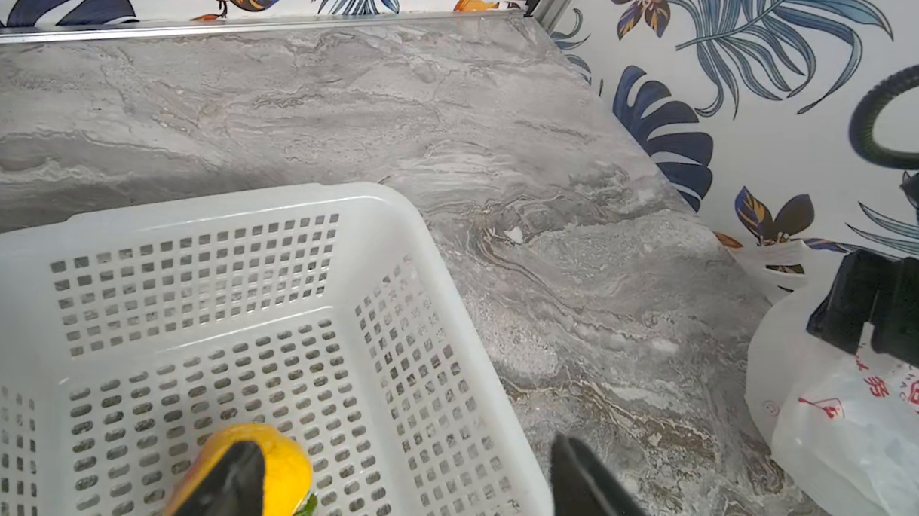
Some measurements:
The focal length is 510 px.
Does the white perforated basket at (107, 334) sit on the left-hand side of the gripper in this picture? yep
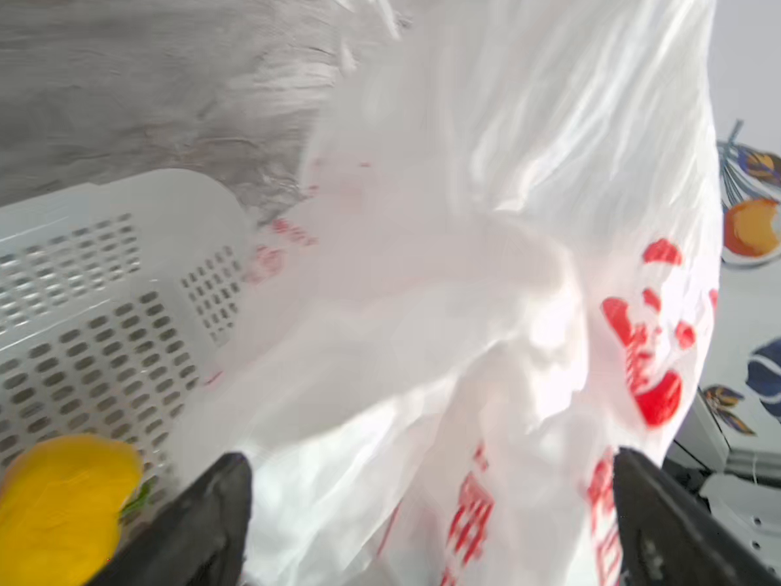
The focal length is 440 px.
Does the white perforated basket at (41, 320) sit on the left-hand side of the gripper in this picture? yep
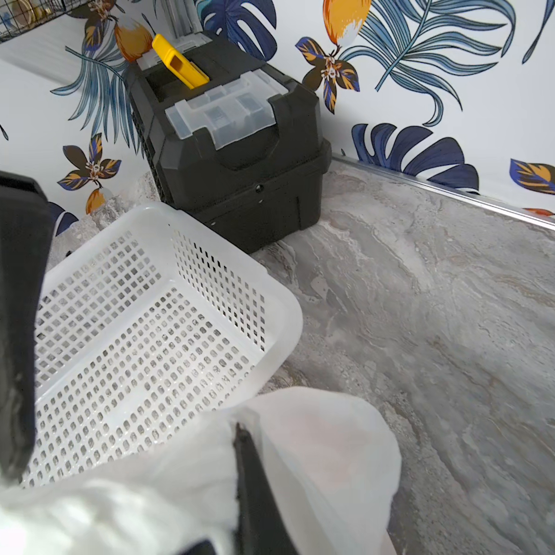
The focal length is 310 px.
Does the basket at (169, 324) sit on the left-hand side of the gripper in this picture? yep
